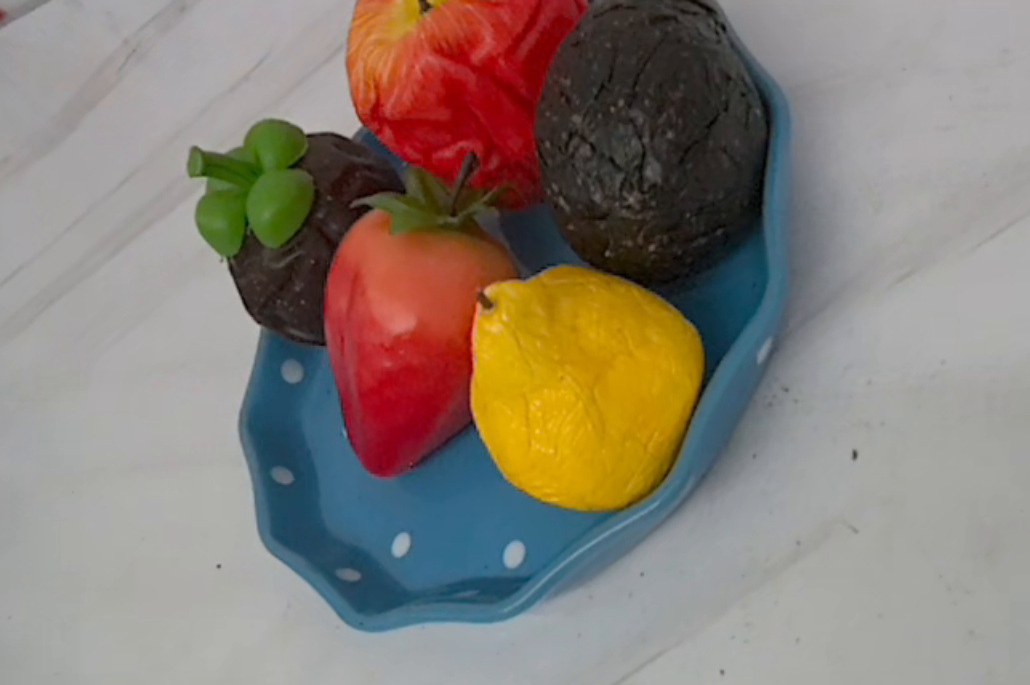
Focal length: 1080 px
Query: Across the image, toward the avocado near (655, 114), which way does the blue dotted fruit bowl near (431, 548) need to go? Left or right?
Result: right
Query: With respect to the avocado, is the red apple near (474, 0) on the right or the left as seen in the photo?
Result: left
Query: Is the lemon too wide for a 2 cm grip?
Result: Yes.
Query: Up or down: where is the red apple in the image relative to the lemon?
Result: up
Query: Against the avocado, is the red apple down or up in the picture?
Result: up
